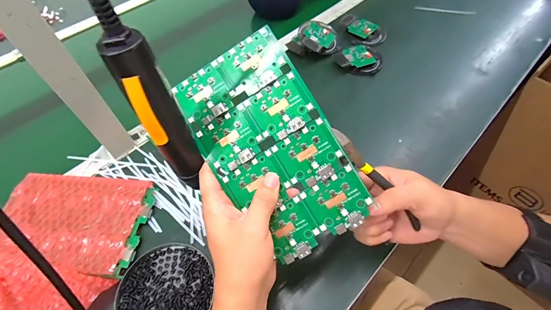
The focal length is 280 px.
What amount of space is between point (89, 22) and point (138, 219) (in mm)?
598

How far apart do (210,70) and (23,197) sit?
1.150 ft

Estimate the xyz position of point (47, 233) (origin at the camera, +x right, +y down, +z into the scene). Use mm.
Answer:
(-306, 105, 383)

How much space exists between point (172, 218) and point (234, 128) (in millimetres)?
193

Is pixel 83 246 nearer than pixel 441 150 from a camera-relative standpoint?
Yes

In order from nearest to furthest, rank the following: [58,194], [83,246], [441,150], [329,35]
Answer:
1. [83,246]
2. [58,194]
3. [441,150]
4. [329,35]

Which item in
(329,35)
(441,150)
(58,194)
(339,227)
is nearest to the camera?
(339,227)

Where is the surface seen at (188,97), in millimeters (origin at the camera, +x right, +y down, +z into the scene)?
(-91, -60, 298)

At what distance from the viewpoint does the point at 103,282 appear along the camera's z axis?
13.41 inches

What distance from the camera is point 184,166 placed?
0.286 m

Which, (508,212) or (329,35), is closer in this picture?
(508,212)

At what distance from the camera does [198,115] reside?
0.971 ft

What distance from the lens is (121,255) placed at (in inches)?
14.30

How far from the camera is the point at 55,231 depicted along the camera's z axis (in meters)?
0.385

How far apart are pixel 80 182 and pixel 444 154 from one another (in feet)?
1.880

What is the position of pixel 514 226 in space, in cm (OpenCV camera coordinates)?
(27.0, 8.1, 32.2)

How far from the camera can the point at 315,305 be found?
0.341 meters

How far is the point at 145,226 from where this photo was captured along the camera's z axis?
39.5cm

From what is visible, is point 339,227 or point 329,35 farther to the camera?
point 329,35

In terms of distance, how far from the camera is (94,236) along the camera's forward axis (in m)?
0.378

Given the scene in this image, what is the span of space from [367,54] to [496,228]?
15.16 inches

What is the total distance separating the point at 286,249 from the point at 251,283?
53 mm

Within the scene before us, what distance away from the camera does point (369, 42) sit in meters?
0.613
